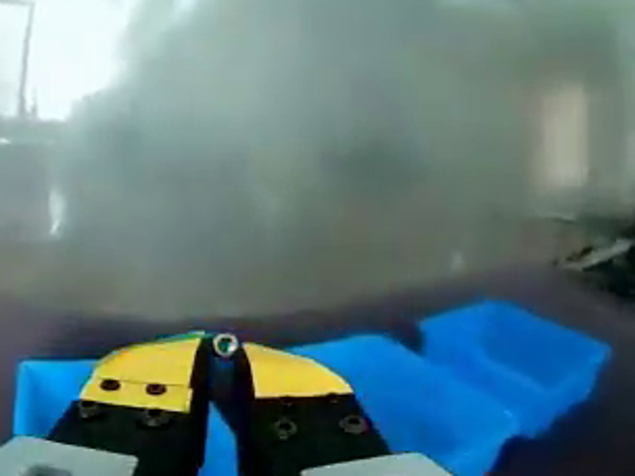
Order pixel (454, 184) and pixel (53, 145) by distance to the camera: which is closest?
pixel (53, 145)
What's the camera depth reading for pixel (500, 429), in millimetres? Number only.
252
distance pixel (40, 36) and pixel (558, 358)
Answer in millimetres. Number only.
599
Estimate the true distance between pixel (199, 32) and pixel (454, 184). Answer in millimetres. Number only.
440
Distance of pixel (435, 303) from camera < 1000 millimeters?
yes
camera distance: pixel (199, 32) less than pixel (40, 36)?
no
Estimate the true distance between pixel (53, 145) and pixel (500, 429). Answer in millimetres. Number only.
455
